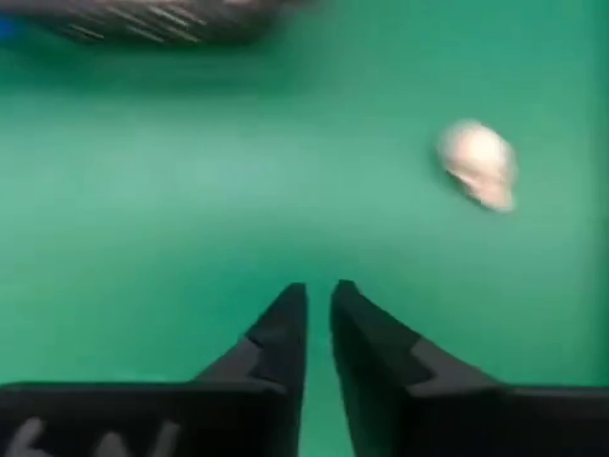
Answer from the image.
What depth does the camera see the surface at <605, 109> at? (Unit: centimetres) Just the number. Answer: 16.4
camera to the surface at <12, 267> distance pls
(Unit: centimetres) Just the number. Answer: 16.3
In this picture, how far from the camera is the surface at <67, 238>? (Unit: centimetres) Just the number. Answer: 16.3
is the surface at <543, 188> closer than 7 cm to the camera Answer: No
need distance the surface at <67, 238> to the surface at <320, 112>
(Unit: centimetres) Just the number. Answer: 11.5
